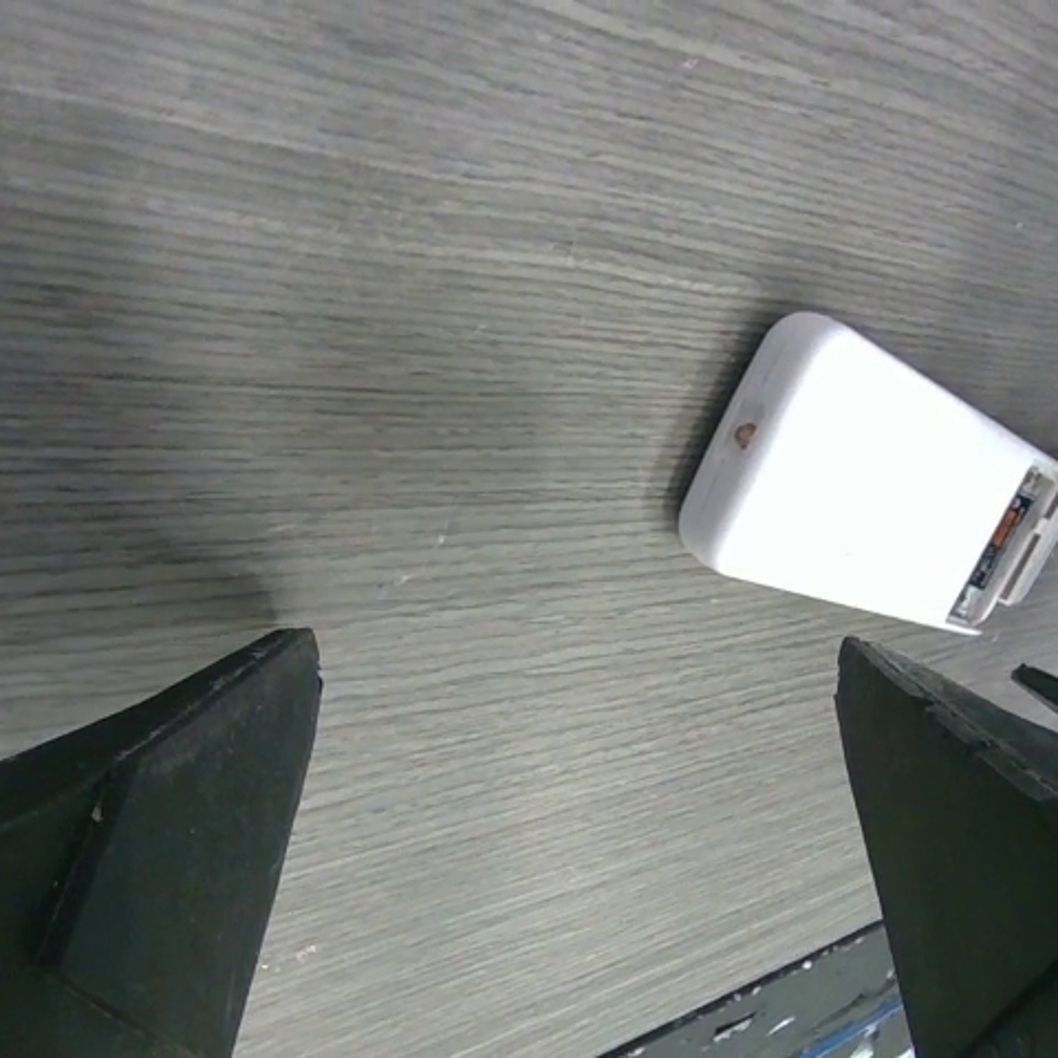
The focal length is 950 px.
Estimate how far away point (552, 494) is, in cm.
17.7
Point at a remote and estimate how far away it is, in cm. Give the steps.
Pixel: (858, 472)
Edge pixels: (826, 601), (938, 386)
Span in pixels = √((938 - 826)² + (601 - 386)²) = 242 px
Actual span ≈ 5.3 cm
Depth = focal length · actual span / span in pixels = 950 · 5.3 / 242 = 20.8 cm
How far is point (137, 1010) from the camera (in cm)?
9.0
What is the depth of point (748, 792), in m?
0.27
